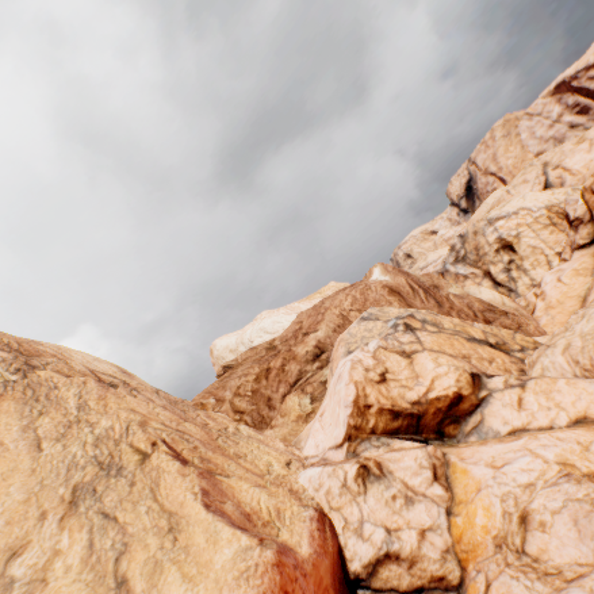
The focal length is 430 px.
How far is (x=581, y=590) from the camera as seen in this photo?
687 cm

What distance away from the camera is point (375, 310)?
20.0 meters

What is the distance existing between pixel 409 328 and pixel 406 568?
8.80 meters

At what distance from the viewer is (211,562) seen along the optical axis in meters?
6.98

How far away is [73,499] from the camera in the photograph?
904 centimetres

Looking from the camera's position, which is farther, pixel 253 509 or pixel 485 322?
pixel 485 322

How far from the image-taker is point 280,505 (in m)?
10.6

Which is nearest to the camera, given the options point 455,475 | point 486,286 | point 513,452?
point 513,452

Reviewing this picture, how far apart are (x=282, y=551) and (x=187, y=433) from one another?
18.0 ft

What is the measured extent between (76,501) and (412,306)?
728 inches

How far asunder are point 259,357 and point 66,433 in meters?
14.8

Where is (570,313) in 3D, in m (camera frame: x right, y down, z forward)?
(20.61, 1.33, 31.39)

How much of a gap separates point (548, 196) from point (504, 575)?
1882 inches

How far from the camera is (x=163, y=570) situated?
273 inches

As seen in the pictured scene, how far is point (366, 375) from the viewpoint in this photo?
14012 millimetres

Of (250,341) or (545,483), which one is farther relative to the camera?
(250,341)

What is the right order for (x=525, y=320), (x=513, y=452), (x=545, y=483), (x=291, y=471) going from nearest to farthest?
1. (x=545, y=483)
2. (x=513, y=452)
3. (x=291, y=471)
4. (x=525, y=320)

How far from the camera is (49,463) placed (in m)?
10.1

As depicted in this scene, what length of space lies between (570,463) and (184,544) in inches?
335

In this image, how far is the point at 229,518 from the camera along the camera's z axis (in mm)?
8597

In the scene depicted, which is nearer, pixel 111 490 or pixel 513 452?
pixel 111 490

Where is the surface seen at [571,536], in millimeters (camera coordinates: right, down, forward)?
(5432, 4744, 7840)

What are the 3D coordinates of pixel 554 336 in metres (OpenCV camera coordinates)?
(9.90, 1.56, 16.00)
